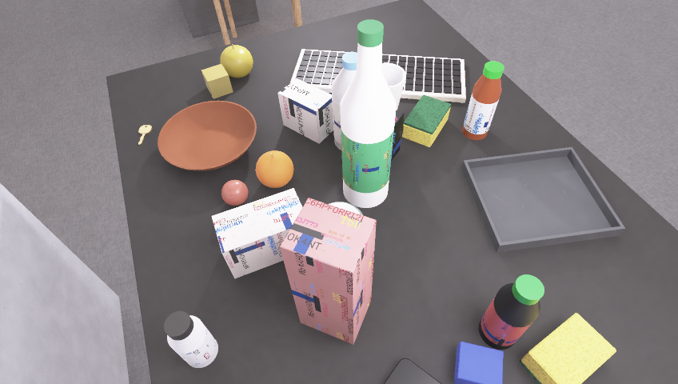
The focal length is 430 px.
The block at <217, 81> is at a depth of eighty-six centimetres.
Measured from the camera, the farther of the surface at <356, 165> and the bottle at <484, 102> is the bottle at <484, 102>.
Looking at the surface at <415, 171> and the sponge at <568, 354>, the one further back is the surface at <415, 171>.
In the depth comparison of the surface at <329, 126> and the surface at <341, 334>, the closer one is the surface at <341, 334>.
